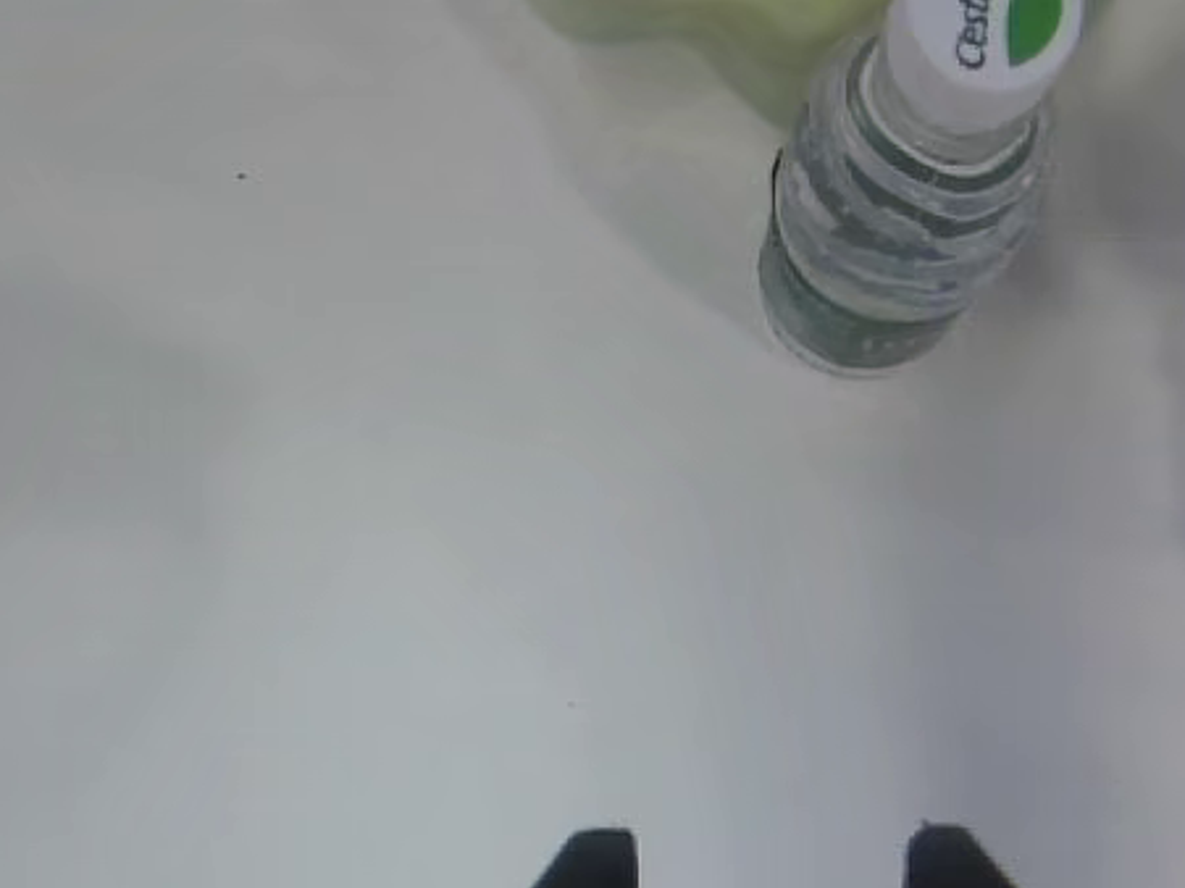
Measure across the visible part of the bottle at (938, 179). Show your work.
Physical span ~ 5.7 cm
Edge pixels: (788, 145), (1039, 202)
Span in pixels = sqrt((1039 - 788)**2 + (202 - 145)**2) = 257 px
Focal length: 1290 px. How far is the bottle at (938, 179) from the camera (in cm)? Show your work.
Distance = focal length * physical span / span in pixels = 1290 * 5.7 / 257 = 28.6 cm
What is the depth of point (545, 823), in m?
0.387
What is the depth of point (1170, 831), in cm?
39.5
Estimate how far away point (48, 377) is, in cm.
38.7
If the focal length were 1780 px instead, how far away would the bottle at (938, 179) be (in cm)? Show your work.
Distance = focal length * physical span / span in pixels = 1780 * 5.7 / 257 = 39.5 cm
